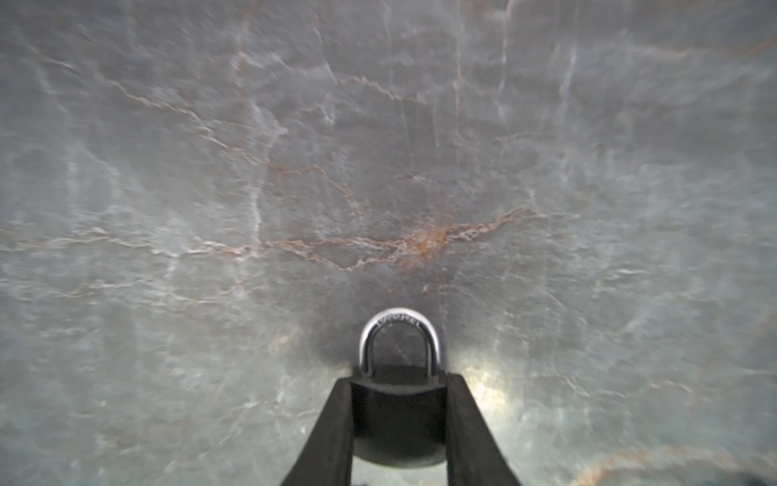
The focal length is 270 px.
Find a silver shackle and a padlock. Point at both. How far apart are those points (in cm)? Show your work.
Silver shackle: at (398, 314), depth ~ 10.3 cm
Padlock: at (400, 397), depth ~ 8.2 cm
Difference across the image ~ 1.8 cm
Depth difference = 10.3 - 8.2 = 2.1 cm
Straight-line distance = sqrt(difference across the image**2 + depth difference**2) = sqrt(1.8**2 + 2.1**2) = 2.8 cm
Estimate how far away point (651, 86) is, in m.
0.088
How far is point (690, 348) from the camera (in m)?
0.101
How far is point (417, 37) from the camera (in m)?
0.089
